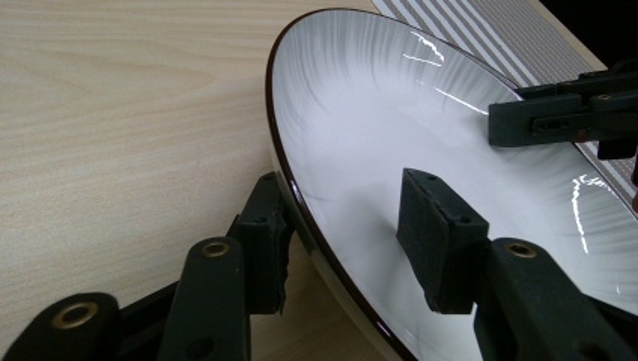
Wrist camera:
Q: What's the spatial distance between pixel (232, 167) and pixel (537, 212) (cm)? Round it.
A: Just about 16 centimeters.
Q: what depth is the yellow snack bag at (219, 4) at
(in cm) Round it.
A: This photo doesn't show any yellow snack bag.
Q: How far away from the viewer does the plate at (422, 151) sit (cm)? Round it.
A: 18 centimeters or so.
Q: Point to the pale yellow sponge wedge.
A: I can't find the pale yellow sponge wedge in this picture.
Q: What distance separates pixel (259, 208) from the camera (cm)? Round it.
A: It's roughly 8 centimeters from the lens.
